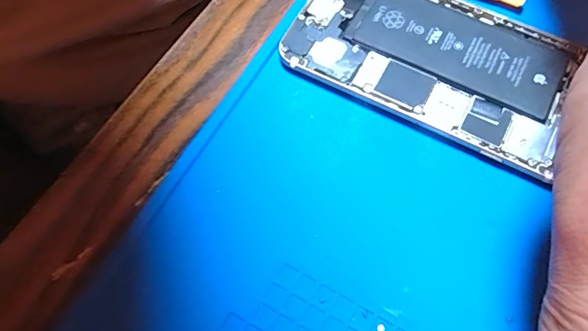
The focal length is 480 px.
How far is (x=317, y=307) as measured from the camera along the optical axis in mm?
178

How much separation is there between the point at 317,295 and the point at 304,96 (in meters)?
0.082

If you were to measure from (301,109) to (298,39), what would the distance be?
3.3 centimetres

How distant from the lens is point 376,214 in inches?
7.38

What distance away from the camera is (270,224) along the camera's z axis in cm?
19.2

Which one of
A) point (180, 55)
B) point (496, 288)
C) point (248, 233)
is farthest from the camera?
point (180, 55)

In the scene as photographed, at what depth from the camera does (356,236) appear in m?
0.186

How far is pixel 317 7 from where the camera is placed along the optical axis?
21.7 cm

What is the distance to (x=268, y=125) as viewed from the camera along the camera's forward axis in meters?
0.206

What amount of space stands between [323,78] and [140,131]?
0.263 ft

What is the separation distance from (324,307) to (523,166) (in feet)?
0.308

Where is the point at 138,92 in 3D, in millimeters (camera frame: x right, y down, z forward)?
(-66, -32, 222)

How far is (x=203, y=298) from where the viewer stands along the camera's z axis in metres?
0.185

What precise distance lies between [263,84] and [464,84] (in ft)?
0.286

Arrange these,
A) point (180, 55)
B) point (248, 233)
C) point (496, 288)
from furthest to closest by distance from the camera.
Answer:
point (180, 55), point (248, 233), point (496, 288)

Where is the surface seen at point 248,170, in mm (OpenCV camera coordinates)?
(-17, 2, 201)

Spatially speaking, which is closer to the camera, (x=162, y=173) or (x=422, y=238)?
(x=422, y=238)

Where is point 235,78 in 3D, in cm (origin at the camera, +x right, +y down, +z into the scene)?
(-2.5, -3.9, 21.8)

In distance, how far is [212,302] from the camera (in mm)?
184

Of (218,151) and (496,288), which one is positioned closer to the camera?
(496,288)

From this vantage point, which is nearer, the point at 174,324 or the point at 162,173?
the point at 174,324

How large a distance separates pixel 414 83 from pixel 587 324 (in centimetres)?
11.7

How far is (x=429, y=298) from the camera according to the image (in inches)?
6.82
